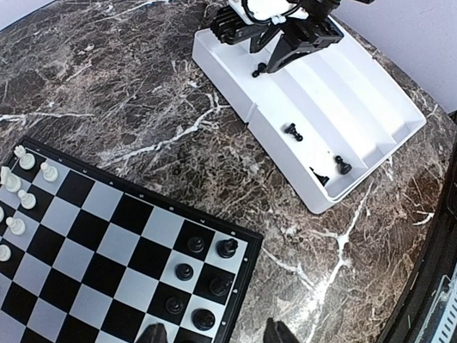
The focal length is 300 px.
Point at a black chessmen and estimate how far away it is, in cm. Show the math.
Position in the image: (202, 318)
Edges: (192, 319), (215, 319)
Apparent size = 215 - 192 = 23 px
Actual size ~ 1.9 cm
Depth = focal length * actual size / apparent size = 300 * 1.9 / 23 = 24.8 cm
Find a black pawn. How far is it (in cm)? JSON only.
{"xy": [227, 248], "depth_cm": 26.6}
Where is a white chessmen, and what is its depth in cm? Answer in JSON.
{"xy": [26, 157], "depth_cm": 26.7}
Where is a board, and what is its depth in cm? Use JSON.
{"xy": [88, 278], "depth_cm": 23.9}
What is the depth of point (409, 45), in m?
0.500
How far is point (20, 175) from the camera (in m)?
0.265
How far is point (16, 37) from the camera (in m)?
0.366
